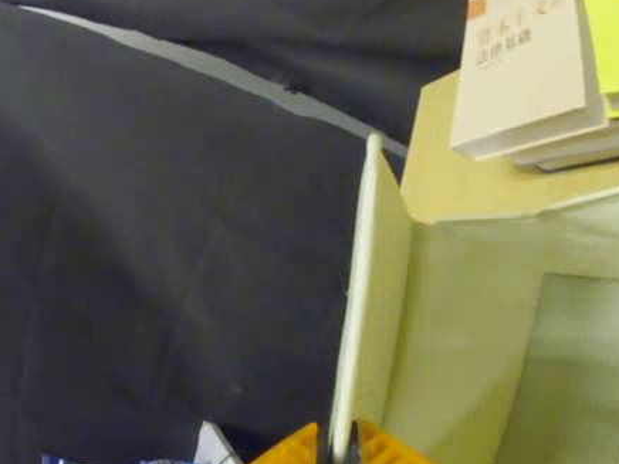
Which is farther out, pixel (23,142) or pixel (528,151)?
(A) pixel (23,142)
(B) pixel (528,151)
A

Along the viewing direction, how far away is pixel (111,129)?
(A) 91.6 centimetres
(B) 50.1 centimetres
A

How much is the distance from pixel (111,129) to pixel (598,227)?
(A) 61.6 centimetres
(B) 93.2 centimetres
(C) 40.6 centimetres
B

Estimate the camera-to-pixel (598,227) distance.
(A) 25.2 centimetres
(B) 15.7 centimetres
A

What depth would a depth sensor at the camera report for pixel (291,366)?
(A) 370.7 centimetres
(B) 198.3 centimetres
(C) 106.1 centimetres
C

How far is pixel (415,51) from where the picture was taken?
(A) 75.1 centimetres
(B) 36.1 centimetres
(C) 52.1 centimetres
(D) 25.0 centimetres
A

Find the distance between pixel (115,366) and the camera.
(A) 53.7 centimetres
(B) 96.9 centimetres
B

